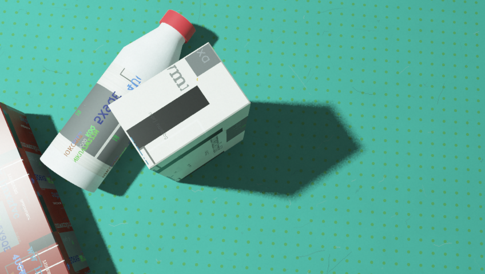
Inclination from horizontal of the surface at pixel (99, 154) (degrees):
43
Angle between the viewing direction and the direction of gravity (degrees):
9
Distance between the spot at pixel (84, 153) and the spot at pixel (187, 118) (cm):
13
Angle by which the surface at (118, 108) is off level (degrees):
0
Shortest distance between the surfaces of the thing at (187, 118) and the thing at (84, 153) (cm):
1
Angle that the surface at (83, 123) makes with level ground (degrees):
16
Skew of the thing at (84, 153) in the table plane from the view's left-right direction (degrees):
56
